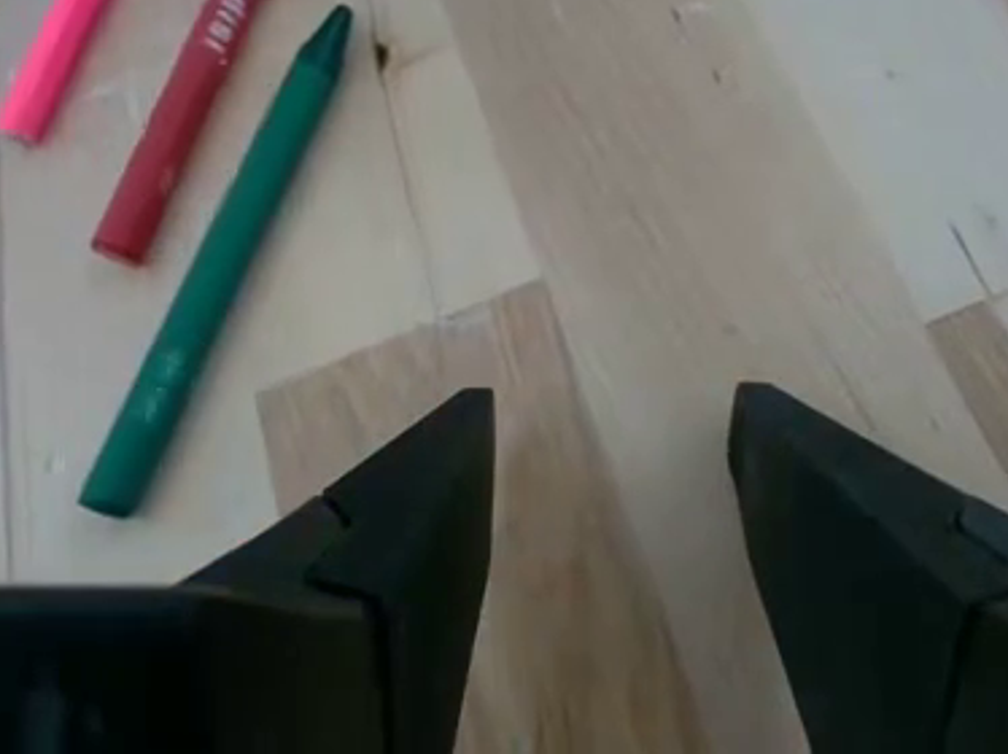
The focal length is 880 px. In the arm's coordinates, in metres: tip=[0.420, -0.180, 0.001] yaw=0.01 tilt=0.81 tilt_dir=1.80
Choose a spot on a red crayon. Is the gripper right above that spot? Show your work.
Red crayon: pixel (130, 224)
Going straight down, the gripper lands at: (625, 441)
Error right in the image: about -0.079 m
Error up in the image: about 0.038 m
Image right, in the arm's axes = (cos(yaw), sin(yaw)) = (cos(0.01), sin(0.01)) = (1.000, 0.010)
Image up, in the arm's axes = (-sin(yaw), cos(yaw)) = (-0.010, 1.000)
Move = error right * image right + error up * image up = -0.079 * (1.000, 0.010) + 0.038 * (-0.010, 1.000) = (-0.079, 0.037) m
Goal = tip + move = (0.420, -0.180) + (-0.079, 0.037) = (0.341, -0.143) m
Distance to move = sqrt((-0.079)^2 + 0.037^2) = 0.087 m
Lined up (within 0.02 m)? 0.087 >= 0.02, so no
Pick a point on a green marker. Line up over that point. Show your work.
Green marker: pixel (171, 367)
Going straight down, the gripper lands at: (625, 441)
Error right in the image: about -0.067 m
Error up in the image: about 0.014 m
Image right, in the arm's axes = (cos(yaw), sin(yaw)) = (cos(0.01), sin(0.01)) = (1.000, 0.010)
Image up, in the arm's axes = (-sin(yaw), cos(yaw)) = (-0.010, 1.000)
Move = error right * image right + error up * image up = -0.067 * (1.000, 0.010) + 0.014 * (-0.010, 1.000) = (-0.067, 0.013) m
Goal = tip + move = (0.420, -0.180) + (-0.067, 0.013) = (0.353, -0.167) m
Distance to move = sqrt((-0.067)^2 + 0.013^2) = 0.068 m
Lined up already (within 0.02 m)? 0.068 >= 0.02, so no
